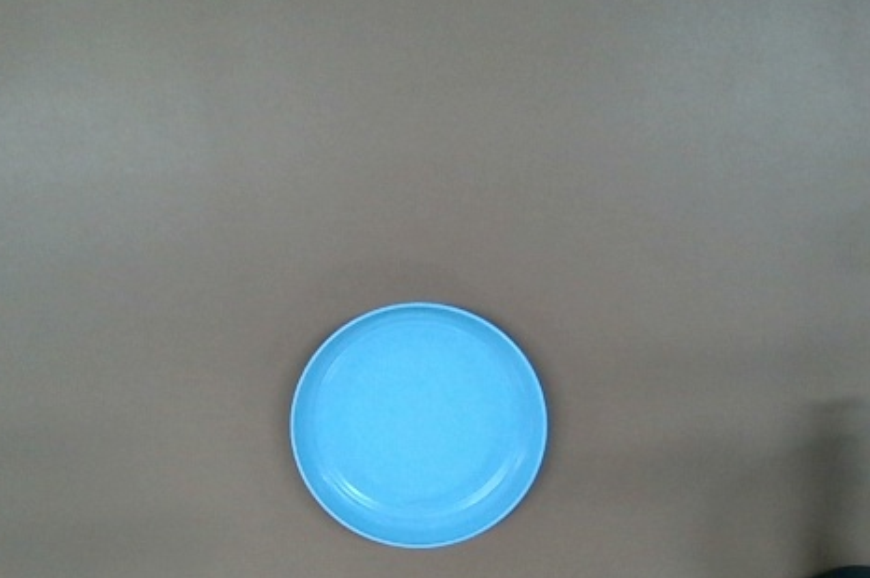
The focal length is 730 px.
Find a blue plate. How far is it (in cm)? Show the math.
Pixel: (420, 411)
Opposite edges: (292, 425), (546, 425)
Size in pixels = 546 - 292 = 254 px
True size: about 19.7 cm
Distance from the camera = focal length * true size / size in pixels = 730 * 19.7 / 254 = 56.6 cm
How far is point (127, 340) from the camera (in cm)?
56.8
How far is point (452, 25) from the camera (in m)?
0.509
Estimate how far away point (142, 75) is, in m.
0.521
